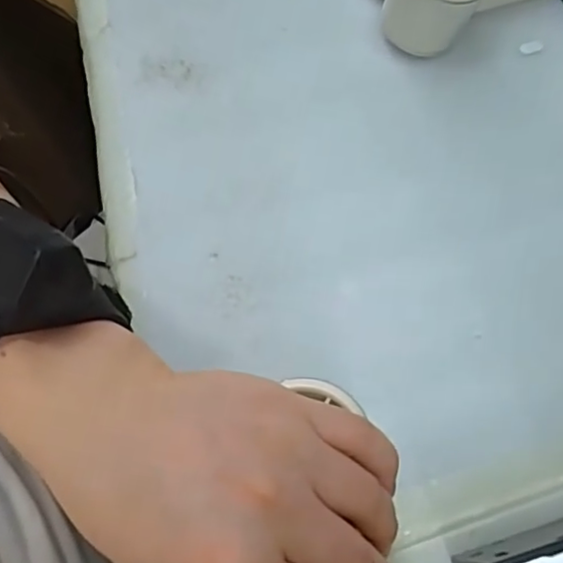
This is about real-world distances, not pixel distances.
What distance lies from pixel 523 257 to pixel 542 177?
0.196ft

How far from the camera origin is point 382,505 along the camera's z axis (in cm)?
22.9

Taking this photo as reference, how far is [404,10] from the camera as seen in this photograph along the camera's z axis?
0.39 metres

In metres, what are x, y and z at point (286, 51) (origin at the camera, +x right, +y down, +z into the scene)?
(0.004, -0.166, 0.425)

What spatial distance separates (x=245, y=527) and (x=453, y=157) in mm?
273

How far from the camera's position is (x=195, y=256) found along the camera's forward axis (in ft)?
1.17

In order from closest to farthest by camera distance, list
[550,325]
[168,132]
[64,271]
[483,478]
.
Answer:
[64,271] < [483,478] < [550,325] < [168,132]

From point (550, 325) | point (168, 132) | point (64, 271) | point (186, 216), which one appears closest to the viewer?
point (64, 271)

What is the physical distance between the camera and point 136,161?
39.1cm

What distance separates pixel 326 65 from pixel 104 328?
0.26 meters

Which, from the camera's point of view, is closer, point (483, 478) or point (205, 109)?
point (483, 478)

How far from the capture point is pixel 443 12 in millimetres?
373

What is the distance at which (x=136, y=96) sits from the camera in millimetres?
424

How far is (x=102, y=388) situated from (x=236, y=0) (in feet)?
1.11

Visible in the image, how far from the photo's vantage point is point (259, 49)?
42.8cm

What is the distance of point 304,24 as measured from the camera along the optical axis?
0.43m

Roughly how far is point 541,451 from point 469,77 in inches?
9.94

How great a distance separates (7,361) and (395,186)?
0.24m

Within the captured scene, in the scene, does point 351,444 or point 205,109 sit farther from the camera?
point 205,109

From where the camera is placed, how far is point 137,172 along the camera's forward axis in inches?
15.29

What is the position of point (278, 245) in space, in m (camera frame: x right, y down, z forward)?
(-0.002, -0.022, 0.357)

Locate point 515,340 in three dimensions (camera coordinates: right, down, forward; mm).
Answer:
(128, 32, 316)

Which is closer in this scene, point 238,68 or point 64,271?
point 64,271
